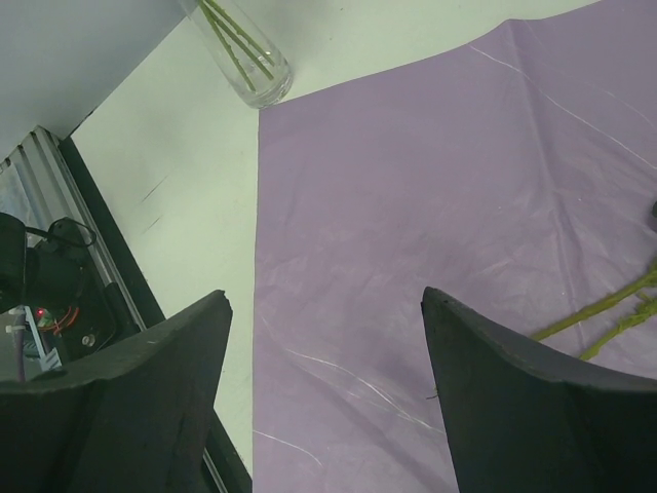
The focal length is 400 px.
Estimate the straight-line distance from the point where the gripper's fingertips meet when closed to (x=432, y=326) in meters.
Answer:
0.040

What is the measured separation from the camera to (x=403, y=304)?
0.330m

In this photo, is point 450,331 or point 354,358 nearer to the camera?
point 450,331

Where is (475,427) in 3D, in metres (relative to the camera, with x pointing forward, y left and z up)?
(0.096, -0.035, -0.043)

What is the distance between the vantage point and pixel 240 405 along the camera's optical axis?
0.361 m

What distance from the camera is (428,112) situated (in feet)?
1.232

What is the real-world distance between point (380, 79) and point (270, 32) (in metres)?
0.180

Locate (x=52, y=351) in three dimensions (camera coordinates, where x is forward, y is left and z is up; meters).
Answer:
(0.471, 0.329, -0.119)

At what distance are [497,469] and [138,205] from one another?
0.502m

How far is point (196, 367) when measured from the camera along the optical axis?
110 mm

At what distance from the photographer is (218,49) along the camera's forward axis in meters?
0.400

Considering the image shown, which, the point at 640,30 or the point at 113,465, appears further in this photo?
the point at 640,30

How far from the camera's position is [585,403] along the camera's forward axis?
0.180 ft

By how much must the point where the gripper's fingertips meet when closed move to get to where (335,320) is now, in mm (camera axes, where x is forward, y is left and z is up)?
(200, -6, -43)

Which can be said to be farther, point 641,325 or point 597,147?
point 597,147

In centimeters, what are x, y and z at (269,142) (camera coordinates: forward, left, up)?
(44.1, 6.6, 12.1)

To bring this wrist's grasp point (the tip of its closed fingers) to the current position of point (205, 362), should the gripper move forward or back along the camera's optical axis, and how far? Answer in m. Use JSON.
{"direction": "back", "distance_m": 0.031}

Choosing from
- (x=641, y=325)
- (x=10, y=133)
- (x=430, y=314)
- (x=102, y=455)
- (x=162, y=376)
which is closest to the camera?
(x=102, y=455)

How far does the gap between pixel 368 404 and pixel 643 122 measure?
30.3 cm

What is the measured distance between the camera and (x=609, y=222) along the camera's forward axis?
0.289m

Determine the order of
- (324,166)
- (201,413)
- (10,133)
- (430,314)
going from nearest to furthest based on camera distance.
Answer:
(201,413)
(430,314)
(324,166)
(10,133)

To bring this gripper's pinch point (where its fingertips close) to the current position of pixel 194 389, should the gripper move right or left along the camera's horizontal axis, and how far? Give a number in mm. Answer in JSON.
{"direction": "left", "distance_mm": 35}

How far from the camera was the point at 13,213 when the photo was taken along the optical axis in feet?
1.894

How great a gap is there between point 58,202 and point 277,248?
1.195ft

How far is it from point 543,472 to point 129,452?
0.075m

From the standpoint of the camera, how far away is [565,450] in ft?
0.199

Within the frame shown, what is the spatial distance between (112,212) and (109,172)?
65 mm
